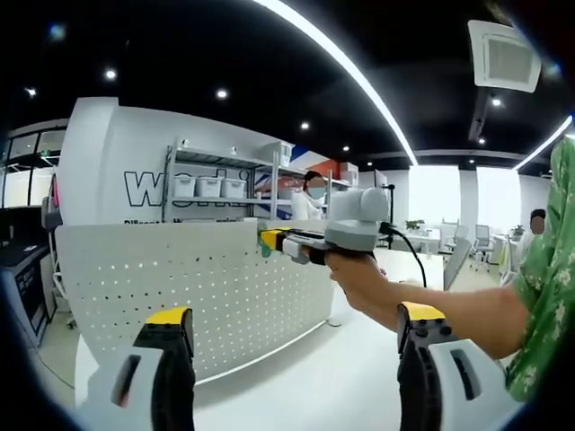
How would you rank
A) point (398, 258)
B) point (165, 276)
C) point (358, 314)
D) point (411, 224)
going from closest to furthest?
point (165, 276) → point (358, 314) → point (398, 258) → point (411, 224)

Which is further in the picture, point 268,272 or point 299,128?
point 299,128

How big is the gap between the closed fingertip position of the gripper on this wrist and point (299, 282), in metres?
0.39

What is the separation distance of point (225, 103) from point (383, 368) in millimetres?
3430

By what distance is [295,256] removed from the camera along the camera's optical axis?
252mm

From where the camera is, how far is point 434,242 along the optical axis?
2.62m

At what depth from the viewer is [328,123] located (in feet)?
11.31

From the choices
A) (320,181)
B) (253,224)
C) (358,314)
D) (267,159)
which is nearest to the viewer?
(253,224)

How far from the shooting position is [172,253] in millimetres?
261

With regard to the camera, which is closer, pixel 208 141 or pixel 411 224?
pixel 208 141

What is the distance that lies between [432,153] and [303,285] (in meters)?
5.25

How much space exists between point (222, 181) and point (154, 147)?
1151 millimetres

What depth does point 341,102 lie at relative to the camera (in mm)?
2678

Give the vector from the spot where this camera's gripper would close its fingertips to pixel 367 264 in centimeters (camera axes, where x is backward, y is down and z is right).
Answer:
(-9.1, 0.4, 9.4)

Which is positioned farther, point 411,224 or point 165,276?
point 411,224

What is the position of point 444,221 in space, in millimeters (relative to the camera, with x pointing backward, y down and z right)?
(-4372, 41, 4580)

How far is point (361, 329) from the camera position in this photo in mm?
547

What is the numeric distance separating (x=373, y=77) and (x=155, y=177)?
3.25m

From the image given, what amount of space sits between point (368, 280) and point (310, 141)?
448.3 cm

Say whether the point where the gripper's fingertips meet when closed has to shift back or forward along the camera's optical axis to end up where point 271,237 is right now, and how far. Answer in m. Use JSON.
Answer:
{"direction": "forward", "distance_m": 0.167}

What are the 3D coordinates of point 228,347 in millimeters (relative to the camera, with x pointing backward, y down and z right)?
(-338, 286, -142)

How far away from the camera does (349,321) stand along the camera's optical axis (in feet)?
1.97

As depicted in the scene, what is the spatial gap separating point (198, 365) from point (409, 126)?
4.41 m

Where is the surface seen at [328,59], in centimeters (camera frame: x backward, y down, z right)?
(-167.3, -195.8, 44.2)

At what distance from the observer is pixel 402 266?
48.94 inches

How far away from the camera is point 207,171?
2.61m

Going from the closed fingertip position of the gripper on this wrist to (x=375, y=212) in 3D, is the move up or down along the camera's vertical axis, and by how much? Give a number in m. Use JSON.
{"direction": "up", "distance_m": 0.059}
